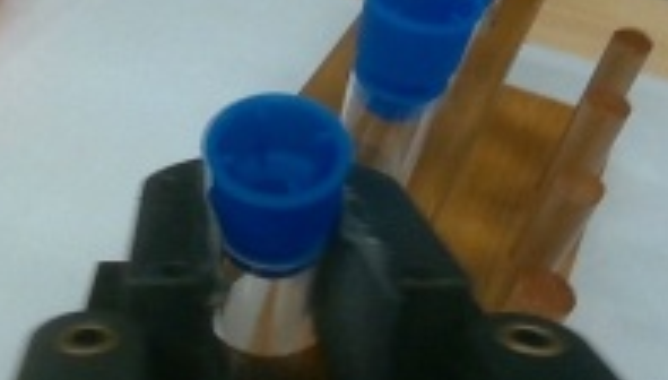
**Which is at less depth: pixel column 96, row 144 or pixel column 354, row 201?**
pixel column 354, row 201

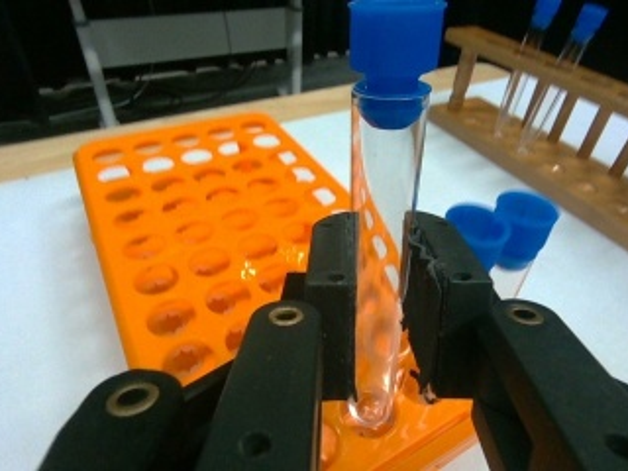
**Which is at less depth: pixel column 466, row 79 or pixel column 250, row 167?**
pixel column 250, row 167

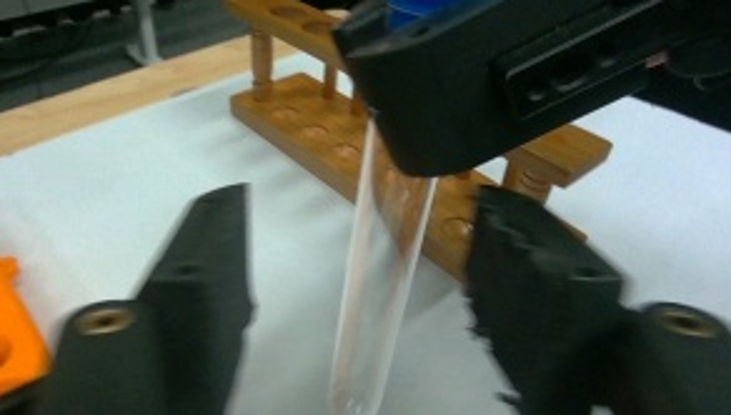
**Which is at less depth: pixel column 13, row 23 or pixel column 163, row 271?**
pixel column 163, row 271

